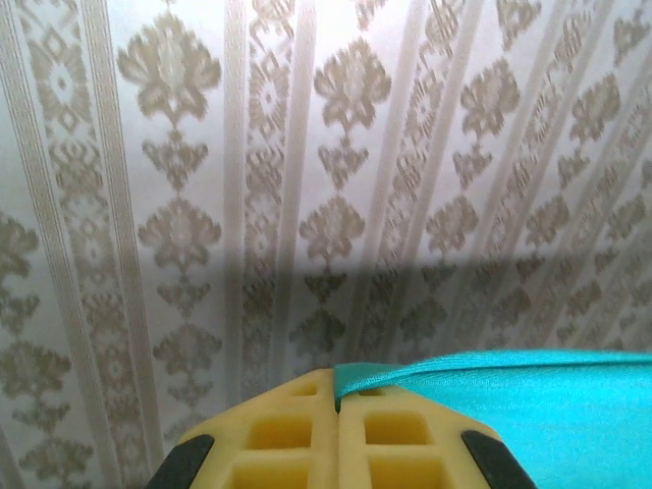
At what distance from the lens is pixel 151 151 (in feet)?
1.018

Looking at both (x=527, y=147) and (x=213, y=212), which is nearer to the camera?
(x=213, y=212)

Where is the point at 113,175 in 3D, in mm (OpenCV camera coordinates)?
(-170, -55, 311)

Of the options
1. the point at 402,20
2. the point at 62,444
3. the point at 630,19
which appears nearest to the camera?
the point at 402,20

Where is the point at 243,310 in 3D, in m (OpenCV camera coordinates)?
(-0.089, 0.067, 0.411)

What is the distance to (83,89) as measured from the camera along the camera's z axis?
0.908 feet

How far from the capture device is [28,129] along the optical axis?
0.914 ft

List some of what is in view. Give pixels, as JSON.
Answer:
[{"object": "cloth", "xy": [509, 402]}]

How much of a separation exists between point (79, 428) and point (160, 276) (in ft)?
0.679

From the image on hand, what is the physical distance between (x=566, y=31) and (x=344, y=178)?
0.248 m

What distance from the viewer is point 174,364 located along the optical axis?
417 mm

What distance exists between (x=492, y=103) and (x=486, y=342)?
0.344 metres

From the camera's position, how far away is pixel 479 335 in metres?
0.557

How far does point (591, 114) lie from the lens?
42.4 cm

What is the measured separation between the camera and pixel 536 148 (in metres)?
0.424

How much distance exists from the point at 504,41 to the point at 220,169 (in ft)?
0.906

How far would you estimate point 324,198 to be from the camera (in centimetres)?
37.6

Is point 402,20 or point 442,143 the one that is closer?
point 402,20
